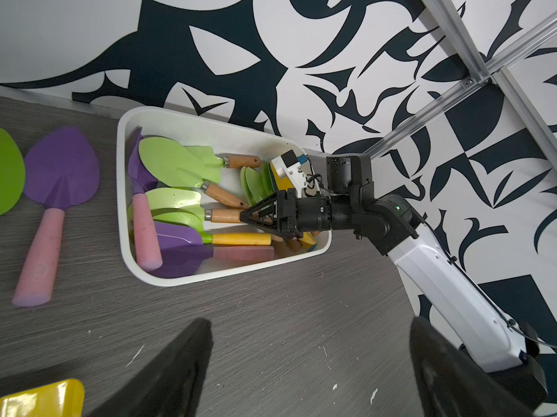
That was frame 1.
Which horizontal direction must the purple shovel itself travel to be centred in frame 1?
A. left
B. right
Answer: B
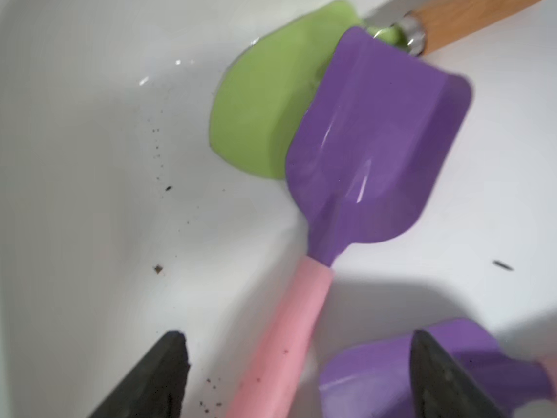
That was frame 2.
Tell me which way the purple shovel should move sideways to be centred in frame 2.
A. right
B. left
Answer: B
